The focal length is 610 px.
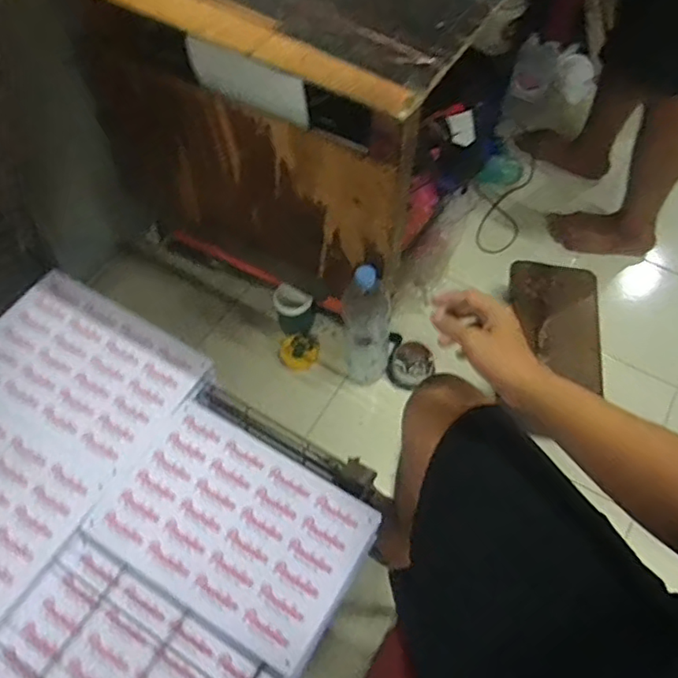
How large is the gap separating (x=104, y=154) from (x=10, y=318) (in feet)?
1.259

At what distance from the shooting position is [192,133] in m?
1.019

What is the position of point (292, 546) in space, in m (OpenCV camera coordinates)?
(-0.059, 0.265, 0.785)

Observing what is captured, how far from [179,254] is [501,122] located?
0.927 meters

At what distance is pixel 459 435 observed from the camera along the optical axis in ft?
2.116

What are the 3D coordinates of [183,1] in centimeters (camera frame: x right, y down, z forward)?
(-14.6, -31.9, 57.2)

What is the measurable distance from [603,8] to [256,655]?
1738 millimetres

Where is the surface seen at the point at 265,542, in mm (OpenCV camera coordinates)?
(-93, 259, 788)

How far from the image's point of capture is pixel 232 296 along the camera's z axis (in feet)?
4.466

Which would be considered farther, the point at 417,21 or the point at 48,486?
the point at 48,486

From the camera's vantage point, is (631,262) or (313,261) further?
(631,262)

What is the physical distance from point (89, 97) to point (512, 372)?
0.904m

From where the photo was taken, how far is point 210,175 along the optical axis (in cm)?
108.0

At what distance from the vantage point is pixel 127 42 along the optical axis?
0.902m

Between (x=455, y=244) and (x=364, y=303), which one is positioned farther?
(x=455, y=244)

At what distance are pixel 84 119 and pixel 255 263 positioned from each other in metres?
0.399

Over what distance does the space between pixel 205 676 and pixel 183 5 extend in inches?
28.79

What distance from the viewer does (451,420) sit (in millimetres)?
642

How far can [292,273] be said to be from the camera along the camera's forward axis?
1.184m

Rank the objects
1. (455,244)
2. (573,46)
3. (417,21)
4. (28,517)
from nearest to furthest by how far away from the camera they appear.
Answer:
1. (417,21)
2. (28,517)
3. (455,244)
4. (573,46)

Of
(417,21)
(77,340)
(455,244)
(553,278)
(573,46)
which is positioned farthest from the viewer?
(573,46)

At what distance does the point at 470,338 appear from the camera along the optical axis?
1.880 feet

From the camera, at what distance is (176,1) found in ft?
1.875
